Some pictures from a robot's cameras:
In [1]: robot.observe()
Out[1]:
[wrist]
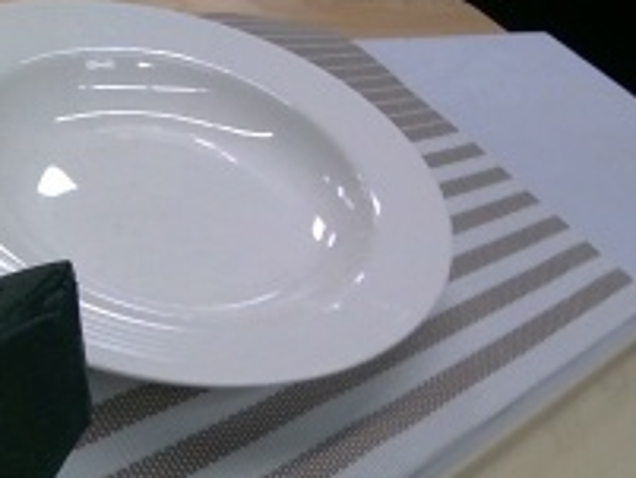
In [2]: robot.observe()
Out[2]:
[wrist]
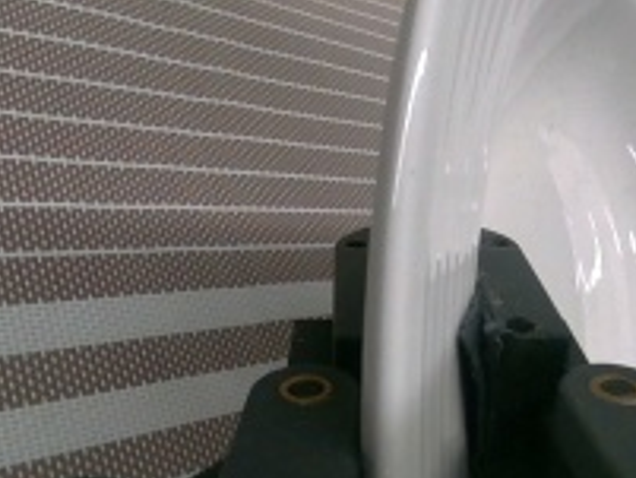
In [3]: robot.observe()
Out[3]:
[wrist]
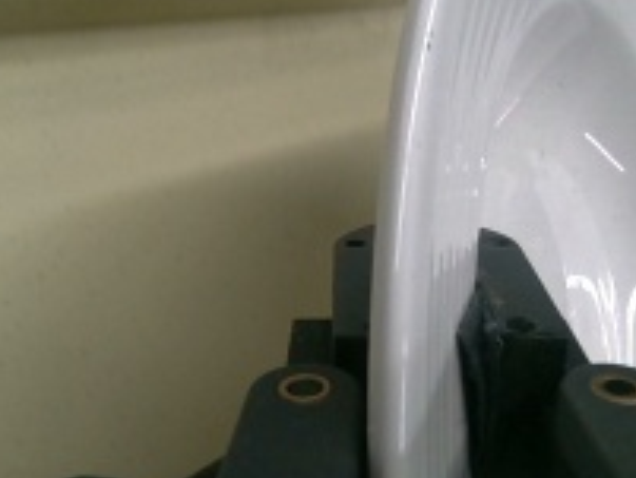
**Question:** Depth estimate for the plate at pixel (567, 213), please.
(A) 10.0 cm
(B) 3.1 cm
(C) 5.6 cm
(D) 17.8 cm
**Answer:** (D)

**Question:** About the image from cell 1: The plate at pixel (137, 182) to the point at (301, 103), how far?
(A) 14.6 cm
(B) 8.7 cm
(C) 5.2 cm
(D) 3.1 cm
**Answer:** (B)

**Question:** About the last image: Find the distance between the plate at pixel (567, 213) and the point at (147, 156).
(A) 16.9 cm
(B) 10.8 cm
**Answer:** (B)

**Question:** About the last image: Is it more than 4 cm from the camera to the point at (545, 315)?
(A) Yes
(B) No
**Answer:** (A)

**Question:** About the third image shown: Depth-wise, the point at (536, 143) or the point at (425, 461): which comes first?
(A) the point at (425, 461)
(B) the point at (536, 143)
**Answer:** (A)

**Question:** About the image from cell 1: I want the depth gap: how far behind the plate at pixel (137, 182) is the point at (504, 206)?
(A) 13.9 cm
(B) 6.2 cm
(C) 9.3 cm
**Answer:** (C)

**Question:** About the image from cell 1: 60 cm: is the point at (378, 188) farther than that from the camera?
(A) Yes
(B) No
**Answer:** (B)

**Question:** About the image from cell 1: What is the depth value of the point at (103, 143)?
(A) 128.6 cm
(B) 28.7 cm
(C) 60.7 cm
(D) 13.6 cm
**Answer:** (B)

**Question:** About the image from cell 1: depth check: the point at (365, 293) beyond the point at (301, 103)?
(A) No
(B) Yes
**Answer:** (A)

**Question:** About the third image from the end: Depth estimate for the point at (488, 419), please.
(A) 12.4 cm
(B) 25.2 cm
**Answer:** (B)

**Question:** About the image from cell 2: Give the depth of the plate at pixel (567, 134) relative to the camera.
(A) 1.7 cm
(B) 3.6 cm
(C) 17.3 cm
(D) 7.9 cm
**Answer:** (C)

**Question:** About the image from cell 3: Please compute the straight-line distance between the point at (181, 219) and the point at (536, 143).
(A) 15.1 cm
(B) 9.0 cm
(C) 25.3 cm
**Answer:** (B)

